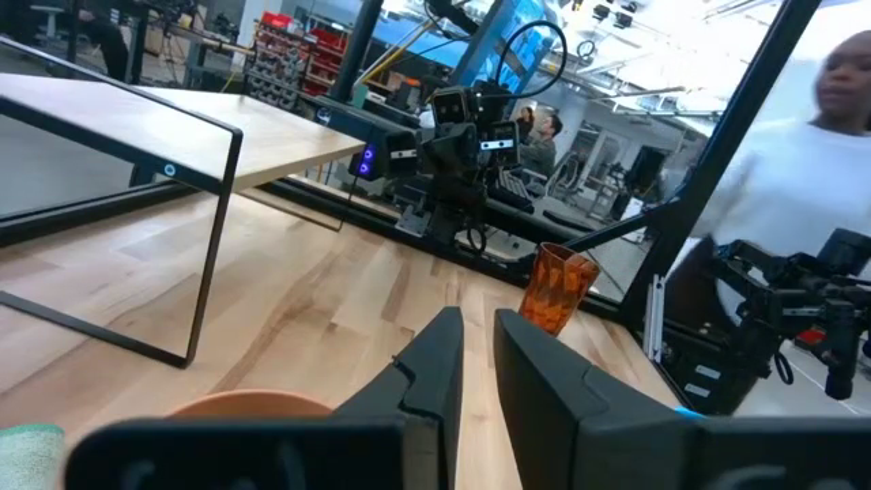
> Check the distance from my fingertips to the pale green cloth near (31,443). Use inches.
10.4 inches
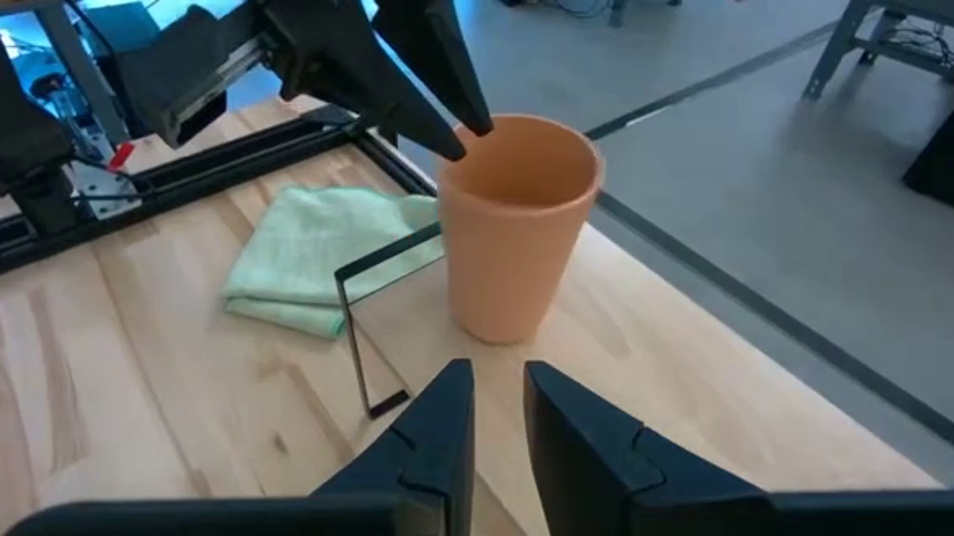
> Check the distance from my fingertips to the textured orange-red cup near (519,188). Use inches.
8.5 inches
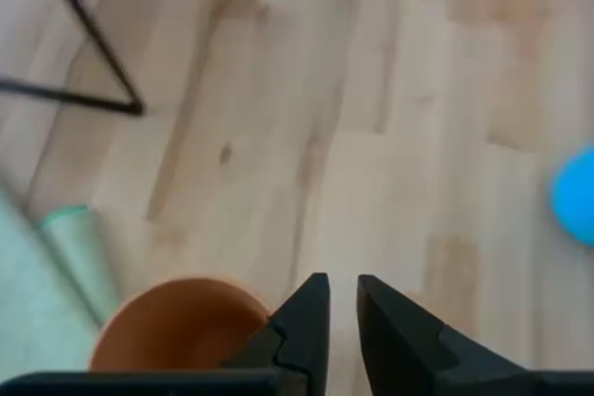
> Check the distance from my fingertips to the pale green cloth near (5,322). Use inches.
10.4 inches
